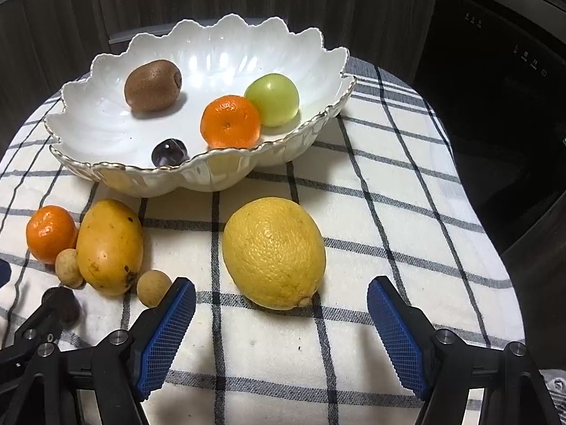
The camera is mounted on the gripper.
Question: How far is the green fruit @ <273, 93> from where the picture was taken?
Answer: 21.5 cm.

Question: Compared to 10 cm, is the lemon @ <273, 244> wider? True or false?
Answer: False.

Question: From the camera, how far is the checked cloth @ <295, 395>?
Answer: I'd estimate 12.5 cm.

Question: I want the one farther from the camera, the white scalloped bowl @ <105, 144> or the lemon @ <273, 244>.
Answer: It would be the white scalloped bowl.

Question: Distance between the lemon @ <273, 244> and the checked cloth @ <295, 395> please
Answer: They're about 8.5 cm apart.

